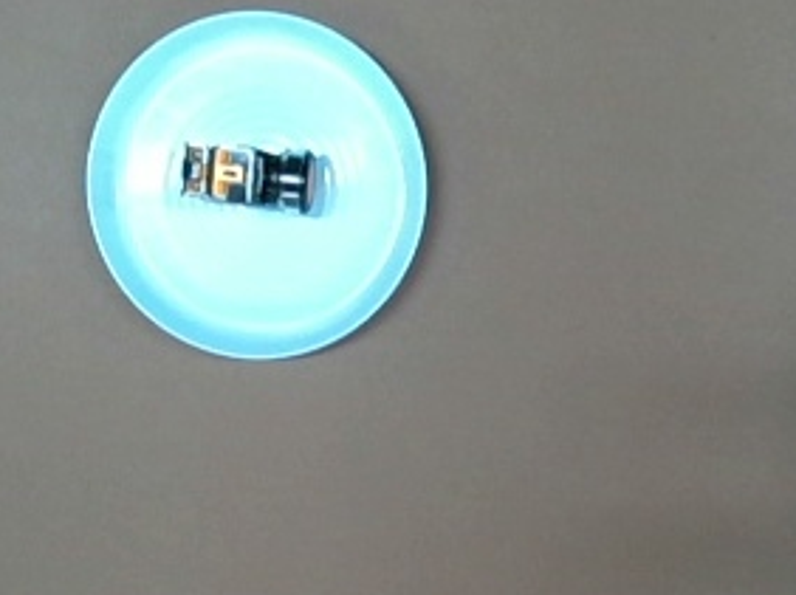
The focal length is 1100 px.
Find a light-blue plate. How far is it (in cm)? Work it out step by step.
Position in the image: (238, 280)
Endpoints: (256, 12), (256, 356)
Apparent span = 356 - 12 = 344 px
True span ≈ 18.3 cm
Distance from the camera = focal length × true span / apparent span = 1100 × 18.3 / 344 = 58.5 cm
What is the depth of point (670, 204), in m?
0.600
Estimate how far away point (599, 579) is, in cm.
63.3
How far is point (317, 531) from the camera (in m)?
0.634
